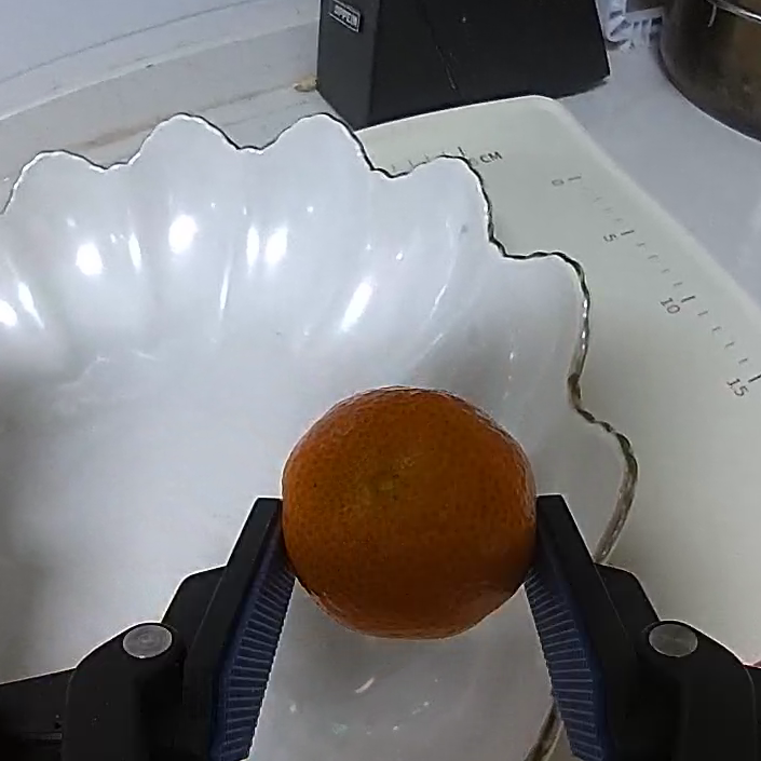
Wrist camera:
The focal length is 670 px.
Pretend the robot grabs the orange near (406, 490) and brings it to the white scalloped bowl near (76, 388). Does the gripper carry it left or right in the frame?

left

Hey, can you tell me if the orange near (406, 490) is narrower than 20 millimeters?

No

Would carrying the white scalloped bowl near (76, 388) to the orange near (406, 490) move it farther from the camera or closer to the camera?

closer

